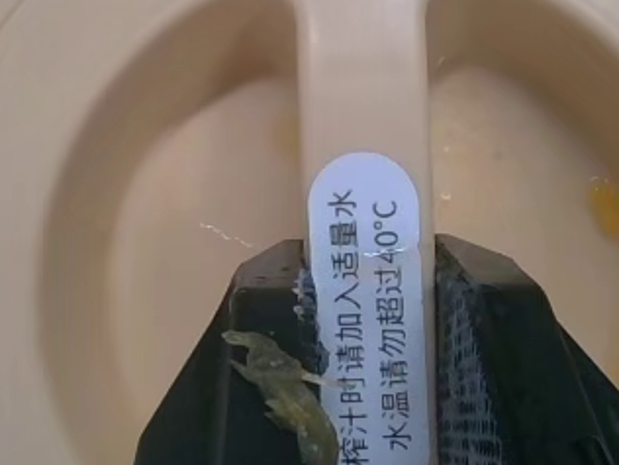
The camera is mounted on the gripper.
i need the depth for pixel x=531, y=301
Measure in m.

0.080 meters.

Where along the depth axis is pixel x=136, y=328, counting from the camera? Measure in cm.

11.9 centimeters.

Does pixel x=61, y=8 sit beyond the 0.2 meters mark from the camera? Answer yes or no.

No.

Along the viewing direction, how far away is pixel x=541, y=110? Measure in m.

0.118 meters.

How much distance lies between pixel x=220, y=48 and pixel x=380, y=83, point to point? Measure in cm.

2.9 centimeters.

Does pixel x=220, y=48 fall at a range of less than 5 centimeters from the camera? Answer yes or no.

No.

